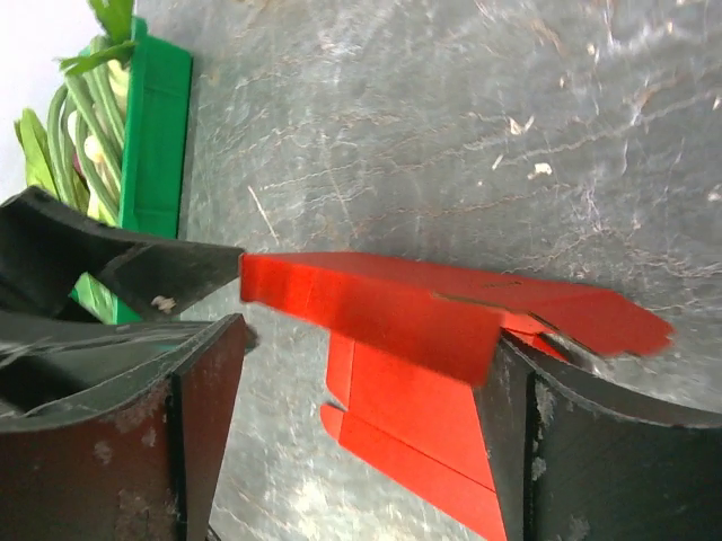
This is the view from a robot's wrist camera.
- Is the tool tip left of the green tray located at (161, 67)? (yes/no)
= no
- What's the approach distance from the fingertips to the green tray located at (161, 67)? (in cm) Just the number.
= 35.6
